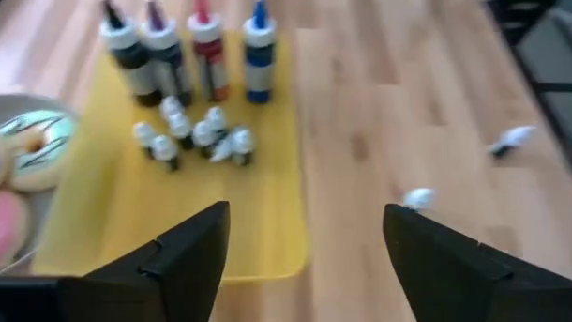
1. What's the distance to the point at (x=28, y=253) from the camera position? Reply in plain English.
In this image, the depth of the point at (x=28, y=253) is roughly 251 millimeters.
2. By what amount is the point at (x=493, y=157) deeper than the point at (x=360, y=225)? Reply in plain English.
From the viewpoint, the point at (x=493, y=157) is farther than the point at (x=360, y=225) by approximately 54 millimeters.
3. Give me the depth of the point at (x=397, y=53). Reply in plain English.
The distance from the camera to the point at (x=397, y=53) is 427 millimeters.
4. Report the point-to-point distance between the point at (x=535, y=22) and the point at (x=441, y=40). Reply in plain English.
As the crow flies, the point at (x=535, y=22) to the point at (x=441, y=40) is 381 millimeters.
5. Tell me the distance from the viewpoint to the point at (x=441, y=40). Reply in plain English.
The range from the camera to the point at (x=441, y=40) is 448 millimeters.
6. Estimate the distance between the camera and the point at (x=535, y=22). Reply in plain English.
Along the camera's viewing axis, the point at (x=535, y=22) is 646 millimeters out.
7. Give me the depth of the point at (x=246, y=253). Reply in plain English.
The camera is separated from the point at (x=246, y=253) by 275 millimeters.
8. Judging from the image, how far is the point at (x=397, y=53) from the point at (x=246, y=253)? Reply in plain English.
The segment joining the point at (x=397, y=53) and the point at (x=246, y=253) has a length of 338 millimeters.
